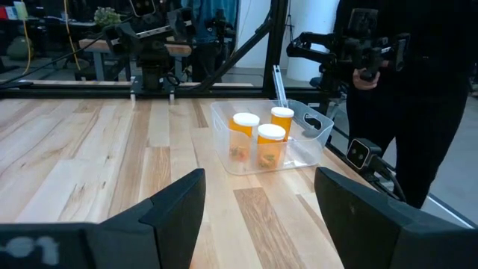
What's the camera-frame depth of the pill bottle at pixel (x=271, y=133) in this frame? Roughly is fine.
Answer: approx. 0.39m
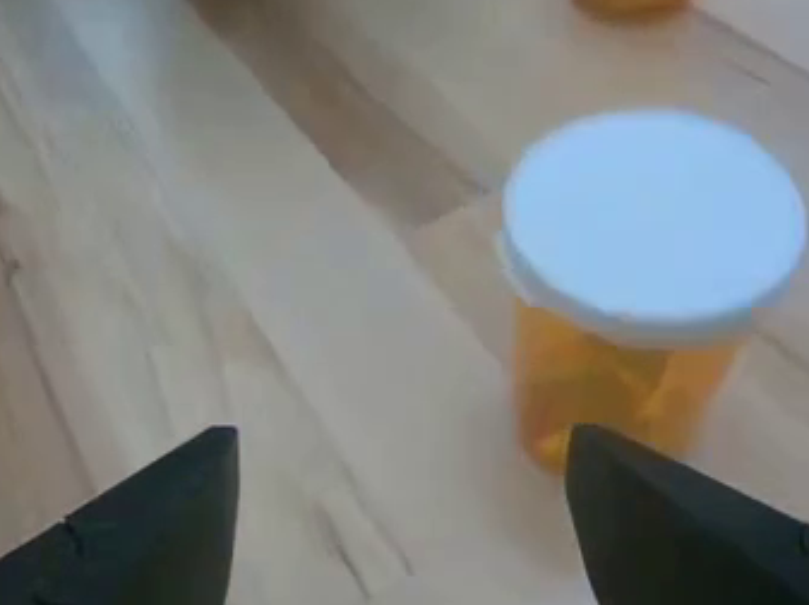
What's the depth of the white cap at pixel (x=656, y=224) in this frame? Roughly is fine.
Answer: approx. 0.12m
